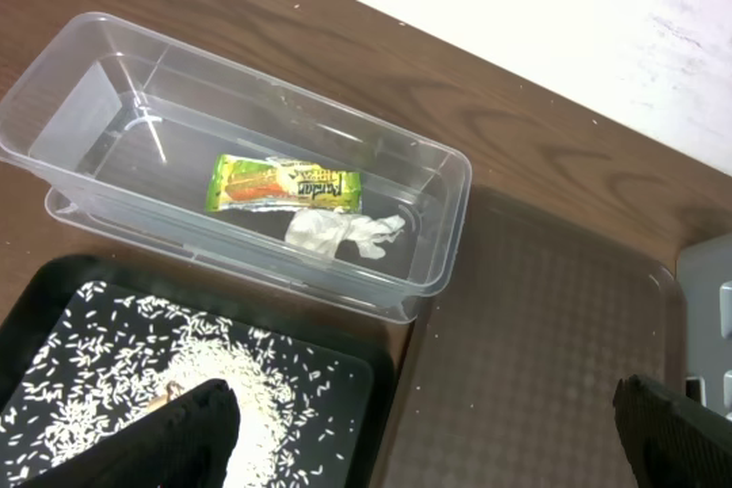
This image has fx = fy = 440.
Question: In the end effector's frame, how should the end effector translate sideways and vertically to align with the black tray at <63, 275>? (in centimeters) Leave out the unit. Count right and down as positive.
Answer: (-28, 10)

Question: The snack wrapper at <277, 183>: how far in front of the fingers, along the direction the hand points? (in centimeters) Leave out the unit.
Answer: 32

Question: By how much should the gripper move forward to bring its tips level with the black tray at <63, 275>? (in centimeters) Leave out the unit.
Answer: 22

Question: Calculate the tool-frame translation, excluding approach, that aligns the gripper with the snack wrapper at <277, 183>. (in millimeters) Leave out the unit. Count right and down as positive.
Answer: (-136, 57)

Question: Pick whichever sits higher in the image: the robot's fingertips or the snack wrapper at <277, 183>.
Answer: the snack wrapper at <277, 183>

